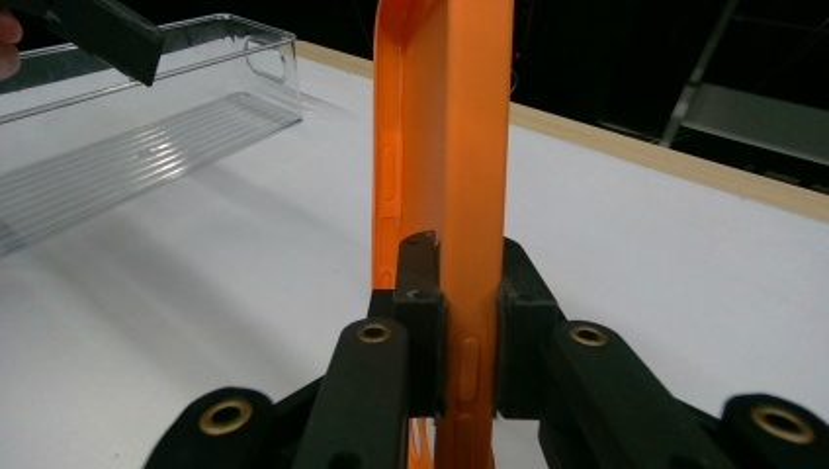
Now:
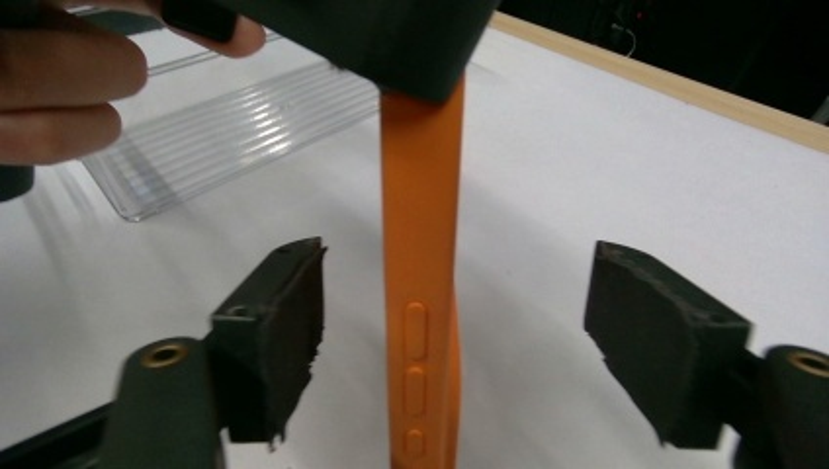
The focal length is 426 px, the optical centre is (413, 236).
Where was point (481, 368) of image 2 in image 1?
[299, 350]
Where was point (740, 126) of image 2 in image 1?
[542, 141]
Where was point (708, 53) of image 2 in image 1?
[575, 87]
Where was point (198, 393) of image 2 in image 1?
on the gripper
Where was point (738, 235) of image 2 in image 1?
[525, 224]
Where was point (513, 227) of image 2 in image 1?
[343, 236]
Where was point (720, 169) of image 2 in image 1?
[521, 175]
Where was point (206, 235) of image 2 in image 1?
[53, 271]
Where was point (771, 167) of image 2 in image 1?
[559, 171]
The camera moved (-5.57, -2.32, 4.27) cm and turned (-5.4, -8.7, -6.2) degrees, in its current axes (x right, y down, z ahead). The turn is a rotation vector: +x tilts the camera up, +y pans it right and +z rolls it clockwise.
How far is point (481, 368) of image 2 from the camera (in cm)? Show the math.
In image 1: (299, 350)
Lens distortion: small
Without the rotation = (299, 350) rotated by (5.4, 8.7, 6.2) degrees = (359, 296)
Parallax in x = 359 - 481 = -122 px
Pixels from centre = 359 - 413 = -54 px
Depth = (focal length * move right - pixels from centre * move ahead) / parallax = (426 * (-5.57) - (-54) * 4.27) / (-122) = (-2372.82 - (-230.58)) / (-122) = -2142.24 / (-122) = 17.6 cm
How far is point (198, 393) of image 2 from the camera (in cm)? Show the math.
In image 1: it moves with the camera, so can't triangulate
Depth: about 5.4 cm
